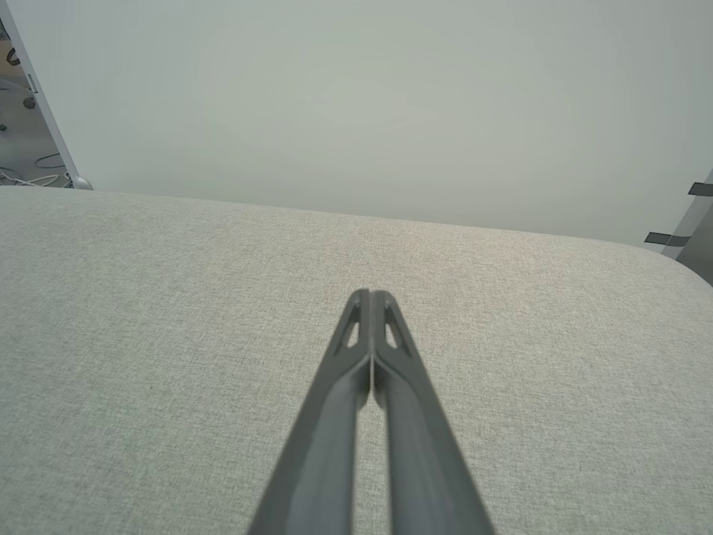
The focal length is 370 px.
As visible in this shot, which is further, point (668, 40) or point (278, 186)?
point (278, 186)

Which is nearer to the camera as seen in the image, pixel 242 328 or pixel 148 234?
pixel 242 328

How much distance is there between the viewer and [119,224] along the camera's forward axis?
41.1 cm

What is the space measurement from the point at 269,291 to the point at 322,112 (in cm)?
38.9

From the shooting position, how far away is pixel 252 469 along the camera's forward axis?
0.679 ft

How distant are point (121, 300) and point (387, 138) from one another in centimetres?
45.4

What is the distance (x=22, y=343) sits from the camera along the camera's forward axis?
0.269 metres

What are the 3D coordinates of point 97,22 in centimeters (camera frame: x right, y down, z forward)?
(-43.0, -40.7, 58.3)

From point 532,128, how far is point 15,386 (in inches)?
25.58

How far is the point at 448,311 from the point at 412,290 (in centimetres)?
3.9

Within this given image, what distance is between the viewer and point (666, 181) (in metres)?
0.539

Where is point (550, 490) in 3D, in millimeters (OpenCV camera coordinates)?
(112, 128, 205)

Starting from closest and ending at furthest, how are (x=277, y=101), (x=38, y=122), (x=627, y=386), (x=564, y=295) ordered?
(x=627, y=386), (x=564, y=295), (x=277, y=101), (x=38, y=122)

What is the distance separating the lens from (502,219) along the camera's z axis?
0.638 m

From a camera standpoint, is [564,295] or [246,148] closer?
[564,295]

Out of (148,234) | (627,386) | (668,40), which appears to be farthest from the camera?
(668,40)

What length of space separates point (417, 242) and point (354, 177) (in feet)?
0.931

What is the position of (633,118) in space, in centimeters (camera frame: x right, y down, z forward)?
(39.2, -21.1, 49.9)

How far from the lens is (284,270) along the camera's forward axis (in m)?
0.350

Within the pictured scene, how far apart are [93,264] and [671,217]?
799 mm

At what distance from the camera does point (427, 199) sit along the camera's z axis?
0.647 m

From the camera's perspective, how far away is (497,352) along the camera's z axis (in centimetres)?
27.9

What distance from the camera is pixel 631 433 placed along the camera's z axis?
23.3 cm
